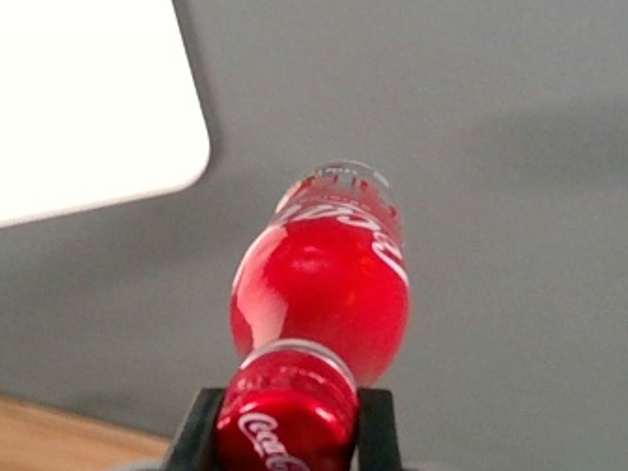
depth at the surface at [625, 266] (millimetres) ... 547
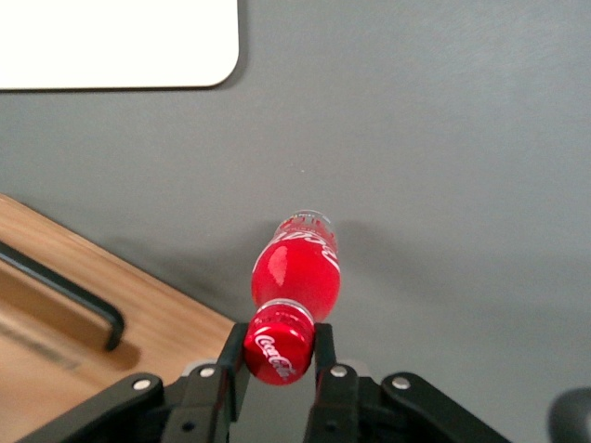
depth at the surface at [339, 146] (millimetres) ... 369
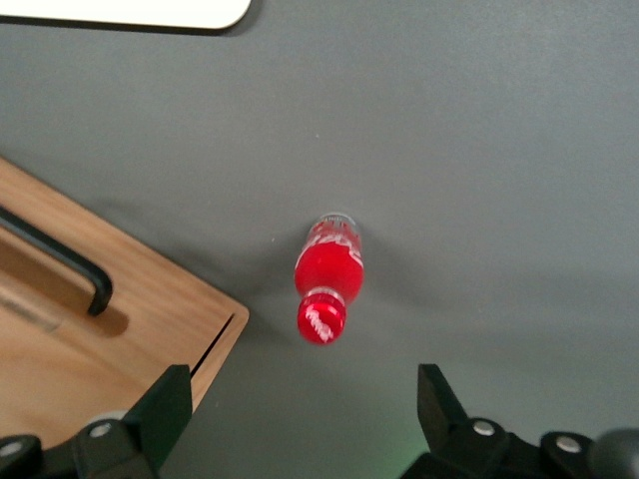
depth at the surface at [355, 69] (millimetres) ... 346
